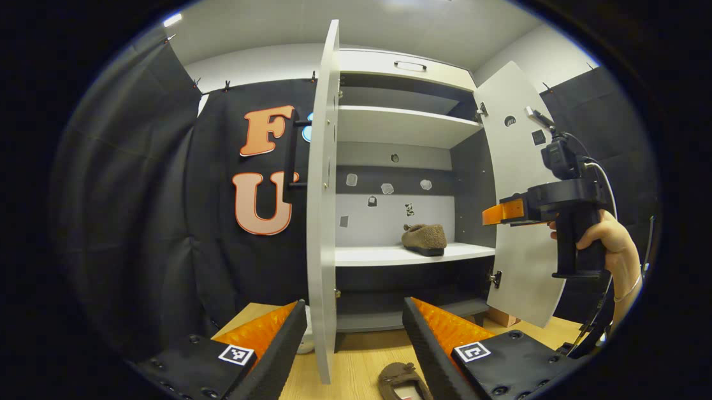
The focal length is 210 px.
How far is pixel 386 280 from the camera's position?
72.4 centimetres

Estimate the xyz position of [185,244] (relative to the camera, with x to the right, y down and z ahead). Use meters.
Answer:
(-0.744, 0.208, 0.635)

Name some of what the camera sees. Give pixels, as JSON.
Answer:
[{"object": "pale wood-look floor", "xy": [359, 374]}]

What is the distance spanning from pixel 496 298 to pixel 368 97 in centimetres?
93.7

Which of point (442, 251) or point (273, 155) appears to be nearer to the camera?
point (442, 251)

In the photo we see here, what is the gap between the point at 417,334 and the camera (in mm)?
95

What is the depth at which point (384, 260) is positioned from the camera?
44.8 centimetres

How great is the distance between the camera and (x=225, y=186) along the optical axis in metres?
0.81

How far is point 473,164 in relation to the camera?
2.148 feet

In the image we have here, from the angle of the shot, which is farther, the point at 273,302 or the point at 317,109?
the point at 273,302

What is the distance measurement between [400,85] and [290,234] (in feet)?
2.67

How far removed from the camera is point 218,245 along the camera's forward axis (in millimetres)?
781

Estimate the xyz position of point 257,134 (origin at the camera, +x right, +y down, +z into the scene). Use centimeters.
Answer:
(-47.0, -36.5, 85.1)

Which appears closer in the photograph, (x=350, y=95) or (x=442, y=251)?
(x=442, y=251)

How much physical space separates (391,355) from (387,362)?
36 millimetres

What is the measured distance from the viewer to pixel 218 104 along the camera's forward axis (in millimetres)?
826

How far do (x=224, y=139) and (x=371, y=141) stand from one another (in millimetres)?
724

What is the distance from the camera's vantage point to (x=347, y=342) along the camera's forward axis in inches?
18.43
